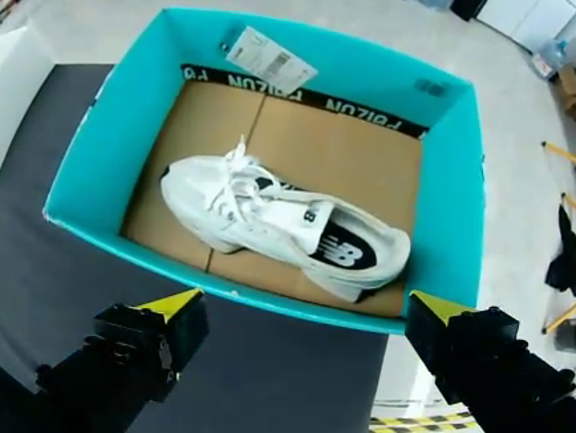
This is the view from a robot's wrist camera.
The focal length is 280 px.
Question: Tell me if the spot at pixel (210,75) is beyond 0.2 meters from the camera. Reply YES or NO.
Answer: YES.

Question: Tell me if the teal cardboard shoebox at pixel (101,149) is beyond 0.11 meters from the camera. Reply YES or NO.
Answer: YES.

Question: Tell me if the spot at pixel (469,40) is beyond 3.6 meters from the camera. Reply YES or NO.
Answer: NO.

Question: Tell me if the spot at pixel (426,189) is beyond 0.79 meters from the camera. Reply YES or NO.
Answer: NO.

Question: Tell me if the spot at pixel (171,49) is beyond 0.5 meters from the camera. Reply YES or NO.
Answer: NO.

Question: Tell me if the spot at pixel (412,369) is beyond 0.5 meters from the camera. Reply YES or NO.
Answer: YES.

